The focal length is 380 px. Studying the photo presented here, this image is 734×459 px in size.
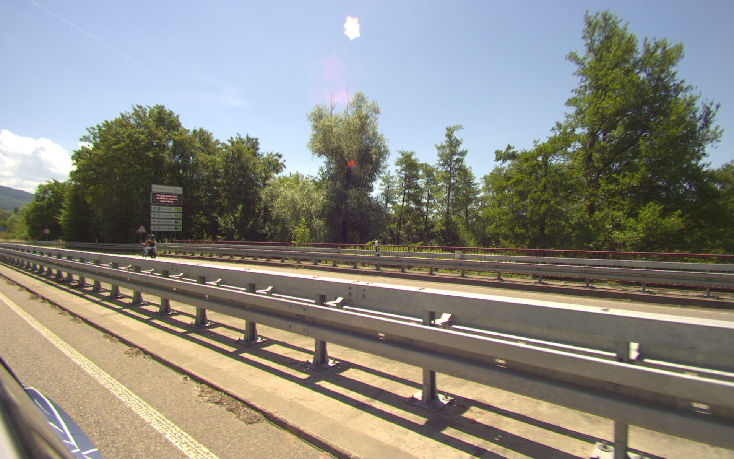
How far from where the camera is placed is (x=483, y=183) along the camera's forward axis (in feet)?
166

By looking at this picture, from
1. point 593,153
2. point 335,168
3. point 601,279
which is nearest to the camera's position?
point 601,279

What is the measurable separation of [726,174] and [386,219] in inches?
909

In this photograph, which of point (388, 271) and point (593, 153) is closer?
point (388, 271)

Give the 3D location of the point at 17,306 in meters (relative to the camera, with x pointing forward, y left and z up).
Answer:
(8.35, 7.52, -1.66)

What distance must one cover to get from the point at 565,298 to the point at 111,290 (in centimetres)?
1227

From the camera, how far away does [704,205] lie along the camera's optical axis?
22260 mm

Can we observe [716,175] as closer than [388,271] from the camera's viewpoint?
No

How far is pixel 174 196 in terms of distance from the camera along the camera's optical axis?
4137cm

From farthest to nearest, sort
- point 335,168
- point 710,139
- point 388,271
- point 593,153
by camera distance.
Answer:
point 335,168
point 593,153
point 710,139
point 388,271

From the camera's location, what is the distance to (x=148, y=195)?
37.6 meters

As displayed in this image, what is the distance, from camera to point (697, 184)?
75.8 ft

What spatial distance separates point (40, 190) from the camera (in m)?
70.7

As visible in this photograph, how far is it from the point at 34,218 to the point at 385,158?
72.2 meters

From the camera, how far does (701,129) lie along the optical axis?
2188 centimetres

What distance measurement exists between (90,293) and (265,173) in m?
32.0

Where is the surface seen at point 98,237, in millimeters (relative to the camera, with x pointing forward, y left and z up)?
(52375, 36159, -1237)

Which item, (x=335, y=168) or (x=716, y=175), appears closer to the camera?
(x=716, y=175)

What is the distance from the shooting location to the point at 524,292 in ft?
38.6

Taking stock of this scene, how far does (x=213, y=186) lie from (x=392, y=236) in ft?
67.2

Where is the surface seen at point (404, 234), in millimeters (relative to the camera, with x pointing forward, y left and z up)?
(36993, -4185, -582)

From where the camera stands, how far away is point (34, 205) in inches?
2676

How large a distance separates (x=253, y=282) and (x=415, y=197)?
27675 mm
